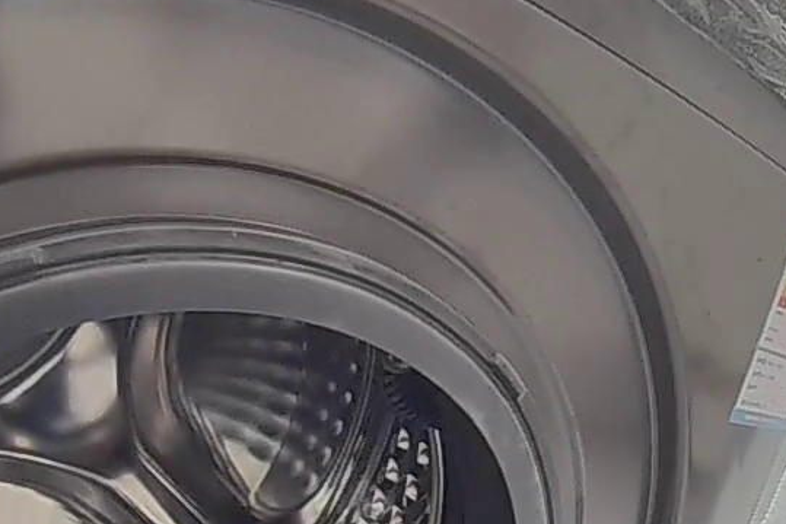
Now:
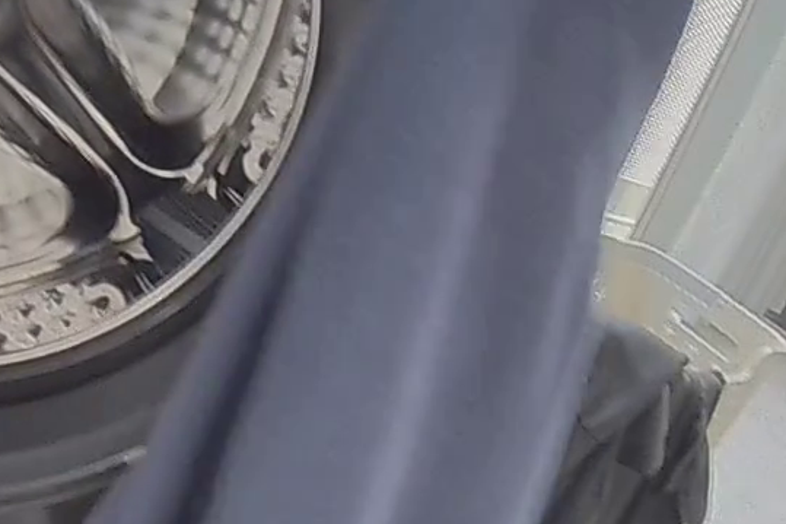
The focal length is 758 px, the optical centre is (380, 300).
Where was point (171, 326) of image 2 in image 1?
out of view
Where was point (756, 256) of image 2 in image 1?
out of view
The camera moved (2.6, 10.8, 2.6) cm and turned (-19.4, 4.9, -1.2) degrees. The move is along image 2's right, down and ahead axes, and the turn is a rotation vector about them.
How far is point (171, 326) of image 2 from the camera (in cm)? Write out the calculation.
Match in image 1: out of view, so can't triangulate
Estimated depth: about 37.3 cm
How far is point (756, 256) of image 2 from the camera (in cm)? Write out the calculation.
Match in image 1: out of view, so can't triangulate
Estimated depth: about 192.0 cm
